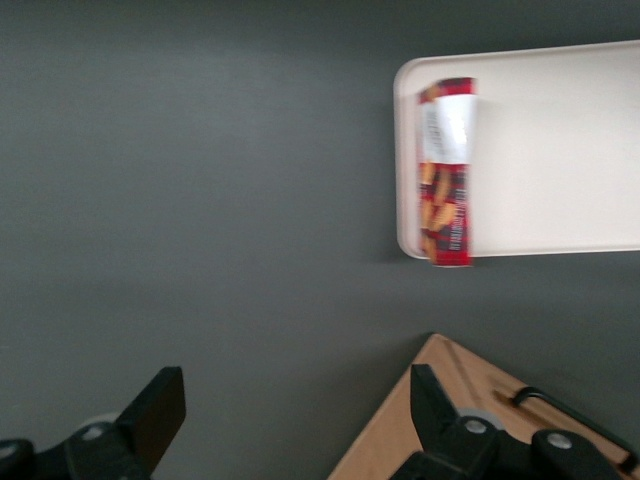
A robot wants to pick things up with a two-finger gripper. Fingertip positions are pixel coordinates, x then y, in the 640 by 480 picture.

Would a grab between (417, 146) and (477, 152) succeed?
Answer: Yes

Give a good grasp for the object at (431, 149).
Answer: [[416, 160], [479, 162]]

